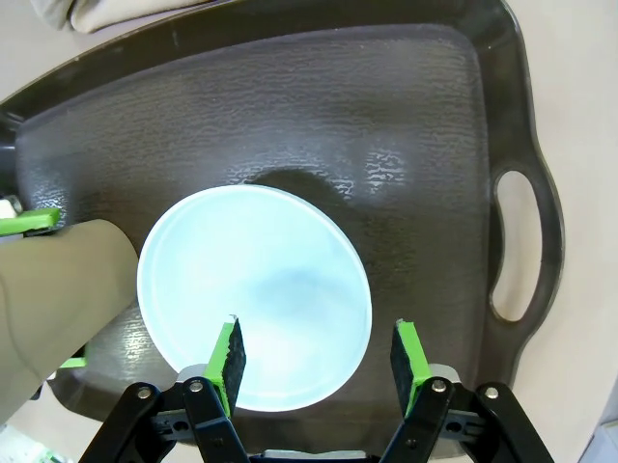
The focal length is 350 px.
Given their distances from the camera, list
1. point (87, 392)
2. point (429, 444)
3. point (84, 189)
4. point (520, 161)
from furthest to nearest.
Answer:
point (87, 392) → point (84, 189) → point (520, 161) → point (429, 444)

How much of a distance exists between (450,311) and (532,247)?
0.064m

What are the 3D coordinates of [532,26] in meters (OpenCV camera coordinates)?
(0.129, -0.123, 0.148)

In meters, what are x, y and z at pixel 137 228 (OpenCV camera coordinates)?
(-0.114, -0.007, 0.214)

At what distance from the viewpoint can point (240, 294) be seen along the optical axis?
168 millimetres

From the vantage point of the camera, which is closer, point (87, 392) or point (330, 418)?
point (330, 418)

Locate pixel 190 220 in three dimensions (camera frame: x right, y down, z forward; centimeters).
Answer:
(-5.4, -0.8, 15.3)

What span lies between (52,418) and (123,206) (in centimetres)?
33.6

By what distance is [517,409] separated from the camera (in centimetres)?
8.3

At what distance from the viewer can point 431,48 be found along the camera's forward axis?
161 millimetres

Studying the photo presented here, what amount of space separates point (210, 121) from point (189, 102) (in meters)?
0.019

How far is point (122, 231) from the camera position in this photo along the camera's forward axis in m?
0.216

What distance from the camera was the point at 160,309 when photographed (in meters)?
0.163

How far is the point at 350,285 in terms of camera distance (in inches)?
5.78

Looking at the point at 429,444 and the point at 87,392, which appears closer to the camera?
the point at 429,444

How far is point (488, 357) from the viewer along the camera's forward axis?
0.194 metres

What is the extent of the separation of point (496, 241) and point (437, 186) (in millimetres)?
47

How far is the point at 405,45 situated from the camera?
163 mm

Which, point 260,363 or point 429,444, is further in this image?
point 260,363

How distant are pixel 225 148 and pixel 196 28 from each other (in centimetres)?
7.2

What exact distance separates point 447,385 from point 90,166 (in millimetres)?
246

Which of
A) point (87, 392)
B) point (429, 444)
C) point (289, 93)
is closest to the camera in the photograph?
point (429, 444)

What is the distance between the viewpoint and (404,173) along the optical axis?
0.595 feet
